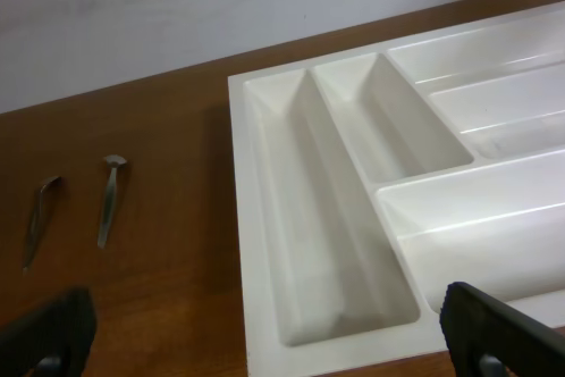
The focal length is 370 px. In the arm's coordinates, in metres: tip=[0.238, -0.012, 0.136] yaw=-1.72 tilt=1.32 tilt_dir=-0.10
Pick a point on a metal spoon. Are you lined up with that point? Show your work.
Metal spoon: at (115, 160)
Spot straight below the gripper: below the picture
Gap right in the picture ≈ -0.212 m
Gap up in the picture ≈ 0.282 m
Picture right, in the arm's axes = (cos(yaw), sin(yaw)) = (cos(-1.72), sin(-1.72)) = (-0.149, -0.989)
Picture up, in the arm's axes = (-sin(yaw), cos(yaw)) = (0.989, -0.149)
Move = gap right × picture right + gap up × picture up = -0.212 × (-0.149, -0.989) + 0.282 × (0.989, -0.149) = (0.310, 0.168) m
Goal = tip + move = (0.238, -0.012) + (0.310, 0.168) = (0.548, 0.156) m
Length of the move = √(0.310² + 0.168²) = 0.353 m
Lined up (within 0.02 m)? 0.353 ≥ 0.02, so no
